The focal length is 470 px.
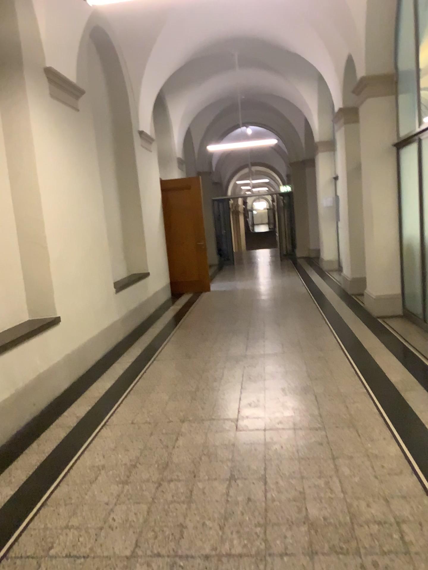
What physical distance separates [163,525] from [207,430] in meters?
1.03

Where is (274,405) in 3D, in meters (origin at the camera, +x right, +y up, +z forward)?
(0.46, -0.94, 3.65)

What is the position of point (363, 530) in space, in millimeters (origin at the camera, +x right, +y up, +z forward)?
(677, -1126, 2162)

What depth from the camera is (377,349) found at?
15.6 feet

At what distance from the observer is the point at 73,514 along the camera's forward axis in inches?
97.0

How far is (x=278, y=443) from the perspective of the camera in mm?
3035

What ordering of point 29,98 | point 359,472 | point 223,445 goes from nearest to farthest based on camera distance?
point 359,472, point 223,445, point 29,98

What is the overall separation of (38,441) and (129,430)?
656 millimetres

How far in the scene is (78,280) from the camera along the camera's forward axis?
486cm

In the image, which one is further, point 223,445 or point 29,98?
point 29,98

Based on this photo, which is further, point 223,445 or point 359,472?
point 223,445

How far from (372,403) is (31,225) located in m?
3.29

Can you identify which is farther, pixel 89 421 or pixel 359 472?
pixel 89 421

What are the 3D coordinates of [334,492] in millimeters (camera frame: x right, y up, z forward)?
(619, -1083, 2457)

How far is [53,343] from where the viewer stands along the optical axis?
14.2ft

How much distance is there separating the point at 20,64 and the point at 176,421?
3384 mm

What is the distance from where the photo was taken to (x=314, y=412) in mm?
3465

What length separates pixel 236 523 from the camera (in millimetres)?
2287

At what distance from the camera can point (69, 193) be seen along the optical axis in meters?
4.86

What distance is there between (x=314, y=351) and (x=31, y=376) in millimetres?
2756

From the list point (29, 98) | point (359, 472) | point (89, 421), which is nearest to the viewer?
point (359, 472)

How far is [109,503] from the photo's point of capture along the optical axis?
2533 mm

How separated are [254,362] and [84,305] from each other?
6.10ft
